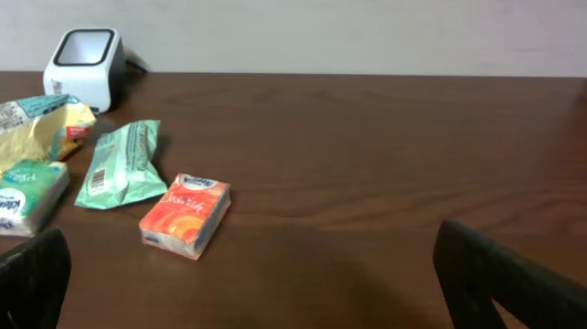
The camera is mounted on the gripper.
[request] To drag the mint-green packet at 122,180 away from the centre of the photo, which way should it be pulled, left or right?
A: left B: right
[reply] A: left
[request] Splitting the photo down the middle, which half would be wrong to throw away if the orange-red packet at 180,222 is needed, right or left?
A: left B: right
[reply] A: left
[request] Is the claim 'the large crinkled snack bag at 33,128 is not on the left side of the photo' correct?
A: yes B: no
[reply] B: no
